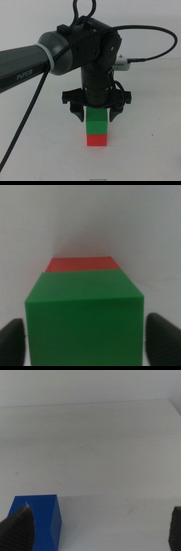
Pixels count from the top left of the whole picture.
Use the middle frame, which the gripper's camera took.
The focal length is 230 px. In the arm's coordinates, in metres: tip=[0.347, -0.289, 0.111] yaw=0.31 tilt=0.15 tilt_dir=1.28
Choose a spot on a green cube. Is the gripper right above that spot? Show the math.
Green cube: at (85, 316)
Going straight down, the gripper lands at: (87, 334)
Gap right in the image ≈ -0.002 m
Gap up in the image ≈ 0.017 m
Image right, in the arm's axes = (cos(yaw), sin(yaw)) = (cos(0.31), sin(0.31)) = (0.952, 0.305)
Image up, in the arm's axes = (-sin(yaw), cos(yaw)) = (-0.305, 0.952)
Move = gap right × image right + gap up × image up = -0.002 × (0.952, 0.305) + 0.017 × (-0.305, 0.952) = (-0.007, 0.016) m
Goal = tip + move = (0.347, -0.289) + (-0.007, 0.016) = (0.340, -0.273) m
Distance to move = √((-0.007)² + 0.016²) = 0.017 m
Lined up (within 0.02 m)? 0.017 < 0.02, so yes
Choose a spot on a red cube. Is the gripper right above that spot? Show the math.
Red cube: at (81, 264)
Going straight down, the gripper lands at: (87, 334)
Gap right in the image ≈ 0.003 m
Gap up in the image ≈ 0.026 m
Image right, in the arm's axes = (cos(yaw), sin(yaw)) = (cos(0.31), sin(0.31)) = (0.952, 0.305)
Image up, in the arm's axes = (-sin(yaw), cos(yaw)) = (-0.305, 0.952)
Move = gap right × image right + gap up × image up = 0.003 × (0.952, 0.305) + 0.026 × (-0.305, 0.952) = (-0.005, 0.026) m
Goal = tip + move = (0.347, -0.289) + (-0.005, 0.026) = (0.342, -0.263) m
Distance to move = √((-0.005)² + 0.026²) = 0.026 m
Lined up (within 0.02 m)? 0.026 ≥ 0.02, so no
